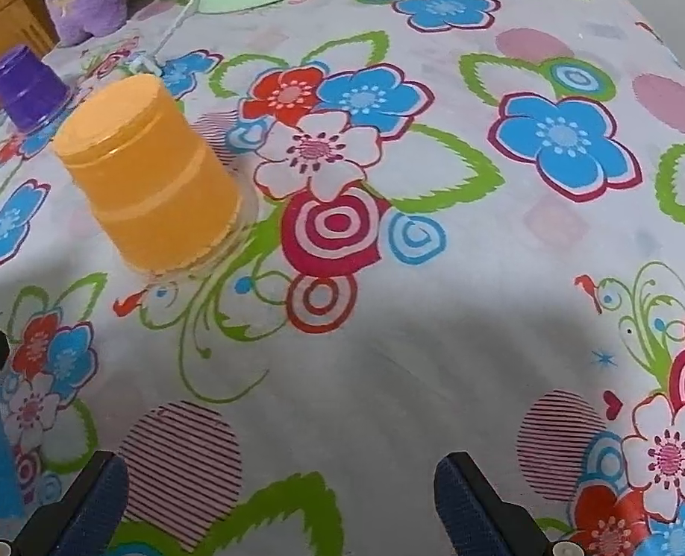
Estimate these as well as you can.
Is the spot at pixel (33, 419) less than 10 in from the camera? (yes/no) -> Yes
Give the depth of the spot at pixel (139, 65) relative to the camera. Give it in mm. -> 331 mm
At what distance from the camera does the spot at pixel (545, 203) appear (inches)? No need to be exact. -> 7 in
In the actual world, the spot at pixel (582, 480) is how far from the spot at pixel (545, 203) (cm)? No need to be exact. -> 12 cm
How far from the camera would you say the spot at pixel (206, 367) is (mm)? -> 176 mm
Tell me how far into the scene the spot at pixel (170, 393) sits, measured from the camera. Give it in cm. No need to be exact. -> 17 cm
